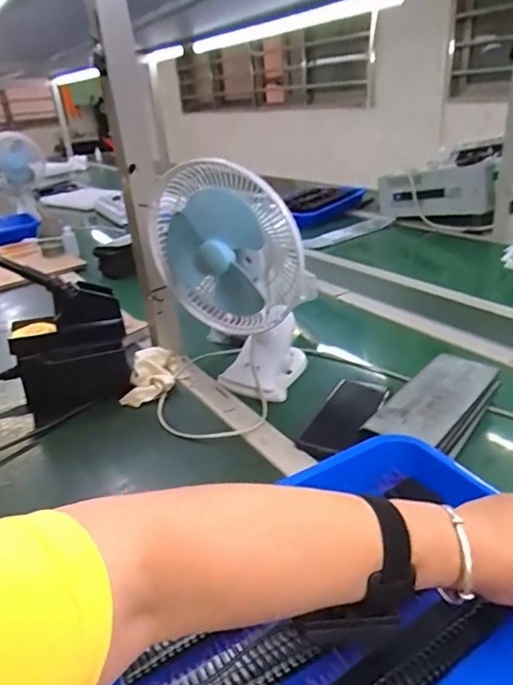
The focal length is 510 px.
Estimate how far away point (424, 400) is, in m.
0.599
